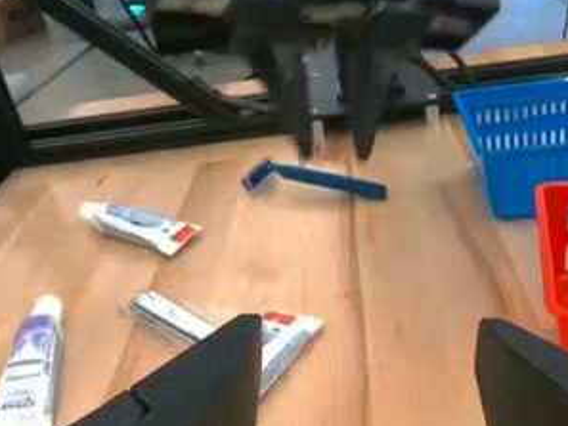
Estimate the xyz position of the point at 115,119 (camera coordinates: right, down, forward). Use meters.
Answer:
(-0.170, -0.095, 0.650)

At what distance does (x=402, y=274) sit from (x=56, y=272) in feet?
0.797

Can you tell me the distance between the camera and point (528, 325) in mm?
319

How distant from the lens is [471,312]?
33.6 centimetres

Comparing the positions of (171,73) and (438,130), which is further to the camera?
(171,73)

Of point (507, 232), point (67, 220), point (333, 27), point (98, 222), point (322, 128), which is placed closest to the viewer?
point (333, 27)

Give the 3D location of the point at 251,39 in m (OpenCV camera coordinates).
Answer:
(-0.016, -0.087, 0.316)

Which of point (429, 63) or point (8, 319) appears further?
point (429, 63)

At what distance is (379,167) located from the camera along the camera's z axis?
1.662ft

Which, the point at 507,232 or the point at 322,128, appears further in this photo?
the point at 322,128

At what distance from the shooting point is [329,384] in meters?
0.308

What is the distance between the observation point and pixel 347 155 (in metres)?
0.535

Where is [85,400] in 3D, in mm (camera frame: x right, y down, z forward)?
(-104, 98, 330)

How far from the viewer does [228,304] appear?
382mm

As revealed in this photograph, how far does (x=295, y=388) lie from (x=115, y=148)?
0.382 m

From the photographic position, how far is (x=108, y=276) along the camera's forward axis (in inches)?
16.98

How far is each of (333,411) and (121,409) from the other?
0.237 metres

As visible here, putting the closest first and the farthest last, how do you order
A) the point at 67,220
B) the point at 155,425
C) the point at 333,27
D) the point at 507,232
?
the point at 155,425 → the point at 333,27 → the point at 507,232 → the point at 67,220

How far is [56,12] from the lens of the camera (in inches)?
22.13

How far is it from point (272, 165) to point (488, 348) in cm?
41.0

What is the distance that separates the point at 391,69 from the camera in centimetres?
31.8

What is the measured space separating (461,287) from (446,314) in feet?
0.084

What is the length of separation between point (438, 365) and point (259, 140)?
0.338 meters
